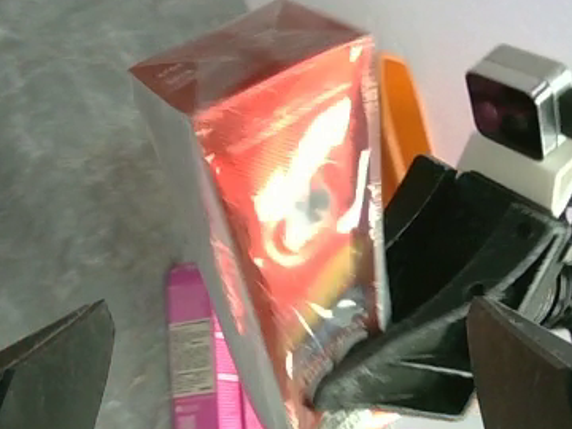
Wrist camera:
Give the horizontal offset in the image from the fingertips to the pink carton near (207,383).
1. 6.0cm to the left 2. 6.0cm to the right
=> 1
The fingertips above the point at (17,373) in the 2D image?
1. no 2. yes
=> 2
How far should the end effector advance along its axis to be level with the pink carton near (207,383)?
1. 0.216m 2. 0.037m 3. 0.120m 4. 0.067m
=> 3
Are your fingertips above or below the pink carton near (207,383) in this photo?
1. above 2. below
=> 1
